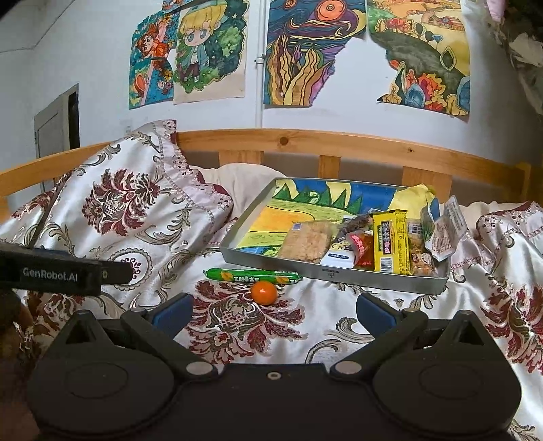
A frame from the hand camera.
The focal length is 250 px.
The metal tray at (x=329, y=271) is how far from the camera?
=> Its depth is about 337 millimetres.
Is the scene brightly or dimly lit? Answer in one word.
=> Brightly
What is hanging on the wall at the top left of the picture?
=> Colorful pictures of cartoon-like characters are hanging there.
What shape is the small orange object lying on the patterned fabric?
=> Round, like a ball
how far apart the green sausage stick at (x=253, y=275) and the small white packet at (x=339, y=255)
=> 125 millimetres or so.
